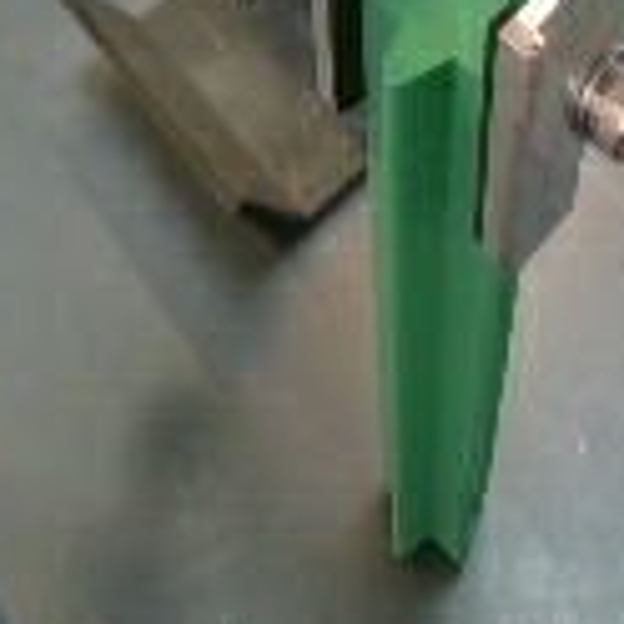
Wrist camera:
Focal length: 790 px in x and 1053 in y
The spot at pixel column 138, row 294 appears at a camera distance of 307 mm.
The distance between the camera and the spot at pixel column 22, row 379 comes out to 295 mm.
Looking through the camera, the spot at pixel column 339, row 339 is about 289 mm away.
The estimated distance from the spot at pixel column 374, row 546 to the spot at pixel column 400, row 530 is 23 mm.
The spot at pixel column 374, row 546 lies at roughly 256 mm from the camera.
